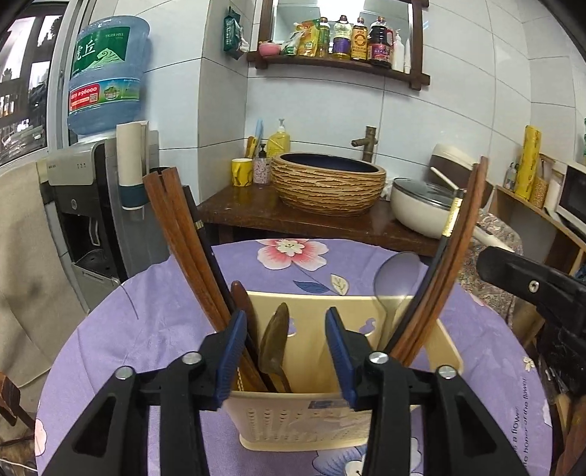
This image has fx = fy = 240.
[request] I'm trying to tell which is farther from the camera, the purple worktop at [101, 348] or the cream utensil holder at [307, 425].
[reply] purple worktop
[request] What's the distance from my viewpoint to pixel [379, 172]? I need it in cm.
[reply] 68.2
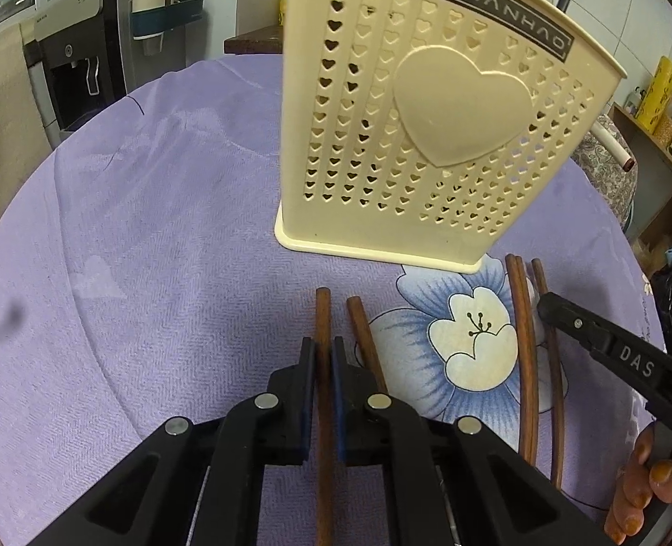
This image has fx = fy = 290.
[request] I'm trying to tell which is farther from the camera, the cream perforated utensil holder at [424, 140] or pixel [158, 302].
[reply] pixel [158, 302]
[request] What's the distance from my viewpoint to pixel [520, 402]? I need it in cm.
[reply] 12.8
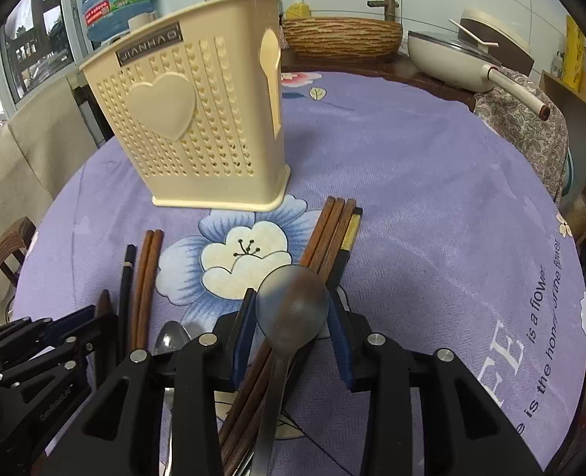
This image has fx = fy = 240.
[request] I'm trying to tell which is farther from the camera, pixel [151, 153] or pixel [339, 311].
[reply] pixel [151, 153]
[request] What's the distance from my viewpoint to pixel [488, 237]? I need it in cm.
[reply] 14.3
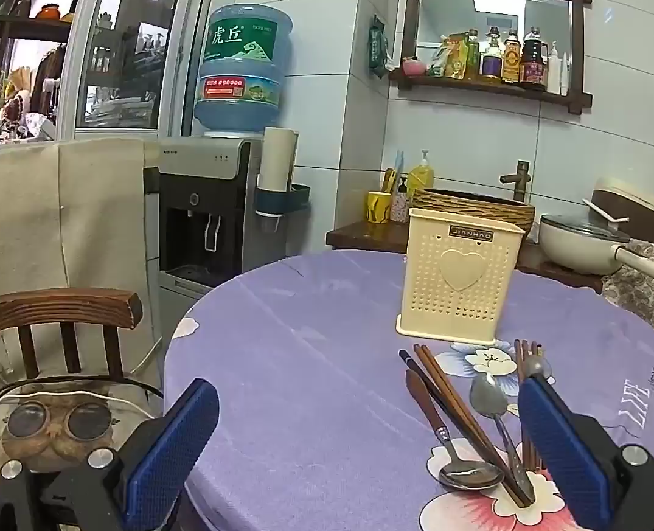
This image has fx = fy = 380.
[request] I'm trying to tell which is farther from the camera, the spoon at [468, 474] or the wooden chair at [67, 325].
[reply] wooden chair
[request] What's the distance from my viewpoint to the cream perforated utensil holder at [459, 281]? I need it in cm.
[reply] 42.9
